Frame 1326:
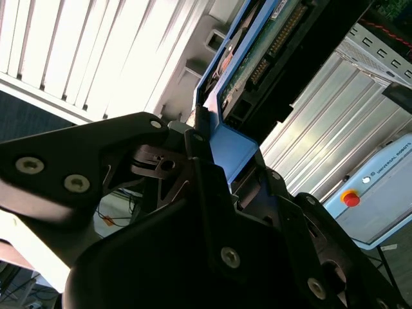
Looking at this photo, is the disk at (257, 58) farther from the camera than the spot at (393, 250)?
no

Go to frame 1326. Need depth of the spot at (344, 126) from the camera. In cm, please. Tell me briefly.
Looks like 50 centimeters.

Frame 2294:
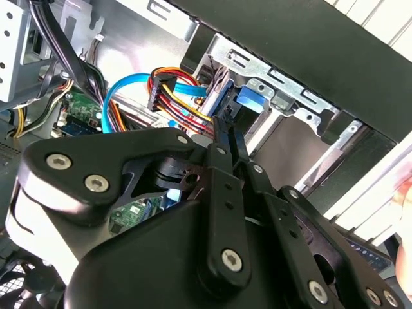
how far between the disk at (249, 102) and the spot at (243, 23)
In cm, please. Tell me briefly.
My estimate is 4 centimeters.

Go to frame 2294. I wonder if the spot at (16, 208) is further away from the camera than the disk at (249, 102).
no

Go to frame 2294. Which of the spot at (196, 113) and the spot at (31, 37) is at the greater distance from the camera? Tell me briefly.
The spot at (31, 37) is further away.

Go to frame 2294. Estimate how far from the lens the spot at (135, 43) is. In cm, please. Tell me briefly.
About 30 centimeters.

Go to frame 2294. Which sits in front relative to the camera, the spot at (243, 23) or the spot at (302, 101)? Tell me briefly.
Going with the spot at (243, 23).

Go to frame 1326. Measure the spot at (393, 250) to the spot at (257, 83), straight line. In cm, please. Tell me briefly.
That's roughly 248 centimeters.

